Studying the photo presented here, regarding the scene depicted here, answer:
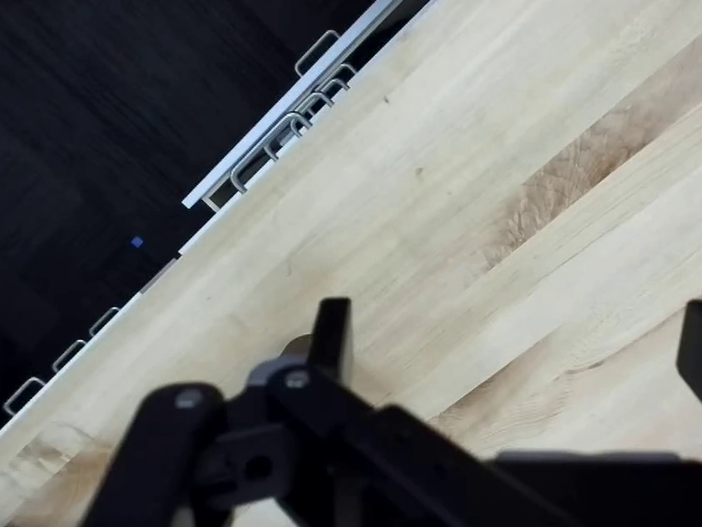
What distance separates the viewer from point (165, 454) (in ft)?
0.32

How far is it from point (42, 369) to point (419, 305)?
4.910 ft

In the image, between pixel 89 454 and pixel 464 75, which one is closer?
pixel 464 75

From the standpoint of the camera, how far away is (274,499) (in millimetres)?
118

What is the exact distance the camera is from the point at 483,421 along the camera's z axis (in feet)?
1.95

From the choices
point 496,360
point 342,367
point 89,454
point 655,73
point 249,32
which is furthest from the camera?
point 249,32

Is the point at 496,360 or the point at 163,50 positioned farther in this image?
the point at 163,50

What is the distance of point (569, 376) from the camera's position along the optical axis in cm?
56.2

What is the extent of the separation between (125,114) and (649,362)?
4.090 ft

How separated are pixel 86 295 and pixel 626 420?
1.41m

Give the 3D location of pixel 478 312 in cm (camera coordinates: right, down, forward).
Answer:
(11.7, 4.5, 54.8)

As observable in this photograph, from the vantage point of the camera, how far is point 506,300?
54.0 cm

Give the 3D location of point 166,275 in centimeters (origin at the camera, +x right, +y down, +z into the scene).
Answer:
(-16.6, 1.1, 57.1)

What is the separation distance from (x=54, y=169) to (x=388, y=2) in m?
0.89

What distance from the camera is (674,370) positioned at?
547mm

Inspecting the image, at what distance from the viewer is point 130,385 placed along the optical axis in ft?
2.05

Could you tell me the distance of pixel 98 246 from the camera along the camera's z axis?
5.110ft
